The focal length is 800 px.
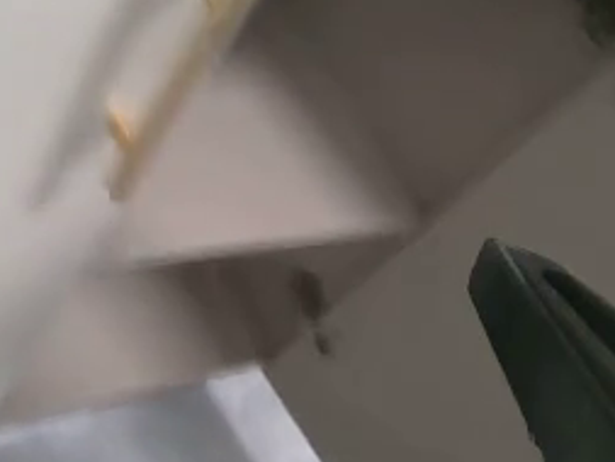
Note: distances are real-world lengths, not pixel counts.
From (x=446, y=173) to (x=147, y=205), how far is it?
29.6 centimetres

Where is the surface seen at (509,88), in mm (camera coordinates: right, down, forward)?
(161, -117, 728)

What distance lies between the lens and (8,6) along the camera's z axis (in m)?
0.284

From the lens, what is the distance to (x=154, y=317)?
90.1cm

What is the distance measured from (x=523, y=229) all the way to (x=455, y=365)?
6.03 inches

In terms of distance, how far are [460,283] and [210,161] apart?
260 mm

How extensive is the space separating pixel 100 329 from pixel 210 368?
14.2 centimetres

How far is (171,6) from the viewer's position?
13.38 inches

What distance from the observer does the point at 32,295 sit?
51.0cm

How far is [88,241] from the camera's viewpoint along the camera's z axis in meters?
0.487

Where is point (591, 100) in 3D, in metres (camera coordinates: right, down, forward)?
(0.208, -0.096, 0.673)

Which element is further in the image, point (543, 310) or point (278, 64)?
point (278, 64)

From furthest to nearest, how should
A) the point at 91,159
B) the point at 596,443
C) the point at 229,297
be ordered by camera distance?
the point at 229,297 → the point at 91,159 → the point at 596,443

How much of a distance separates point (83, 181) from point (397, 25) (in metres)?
0.457

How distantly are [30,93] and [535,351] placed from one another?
275mm

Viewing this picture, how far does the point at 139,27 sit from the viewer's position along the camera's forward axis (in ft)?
1.115

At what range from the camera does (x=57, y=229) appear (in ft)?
1.482

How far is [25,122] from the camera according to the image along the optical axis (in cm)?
35.0

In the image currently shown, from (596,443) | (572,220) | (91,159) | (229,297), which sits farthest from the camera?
(229,297)

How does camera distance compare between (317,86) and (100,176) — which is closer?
(100,176)

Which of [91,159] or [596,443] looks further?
[91,159]

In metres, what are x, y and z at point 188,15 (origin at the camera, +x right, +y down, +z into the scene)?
(-0.053, -0.094, 0.352)

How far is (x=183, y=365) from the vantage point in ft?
2.930
